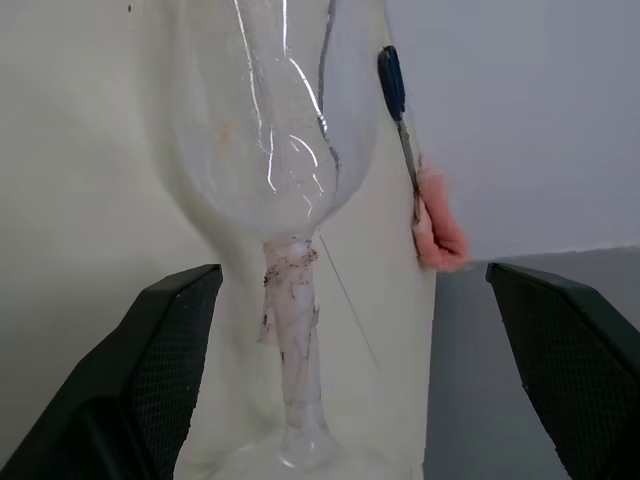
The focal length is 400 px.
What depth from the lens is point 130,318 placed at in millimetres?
67

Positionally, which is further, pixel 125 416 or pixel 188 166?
pixel 188 166

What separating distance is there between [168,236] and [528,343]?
98 mm

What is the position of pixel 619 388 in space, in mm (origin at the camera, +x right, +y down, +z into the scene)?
(46, 23, 61)

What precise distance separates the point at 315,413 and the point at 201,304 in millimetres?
64

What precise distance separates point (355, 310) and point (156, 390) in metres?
0.226

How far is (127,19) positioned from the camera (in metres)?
0.111

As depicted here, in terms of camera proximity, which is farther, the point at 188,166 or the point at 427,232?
the point at 427,232

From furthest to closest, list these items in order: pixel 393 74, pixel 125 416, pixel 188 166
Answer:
pixel 393 74 → pixel 188 166 → pixel 125 416

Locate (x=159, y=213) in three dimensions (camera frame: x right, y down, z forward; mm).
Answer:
(-46, -8, 115)

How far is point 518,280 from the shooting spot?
89mm

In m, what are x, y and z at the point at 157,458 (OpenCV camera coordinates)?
(-0.027, 0.036, 0.065)

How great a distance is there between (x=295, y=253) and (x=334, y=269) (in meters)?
0.154

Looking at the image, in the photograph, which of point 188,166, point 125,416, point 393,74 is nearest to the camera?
point 125,416

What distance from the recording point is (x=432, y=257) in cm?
53.8

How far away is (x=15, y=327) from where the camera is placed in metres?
0.078

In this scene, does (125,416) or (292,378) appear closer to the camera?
(125,416)

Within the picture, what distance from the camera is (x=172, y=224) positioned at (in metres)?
0.118

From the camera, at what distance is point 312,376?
0.413 ft

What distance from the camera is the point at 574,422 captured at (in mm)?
71

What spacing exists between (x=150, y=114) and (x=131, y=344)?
77 millimetres

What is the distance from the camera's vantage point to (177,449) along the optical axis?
0.072 m

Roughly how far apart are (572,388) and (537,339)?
11 millimetres
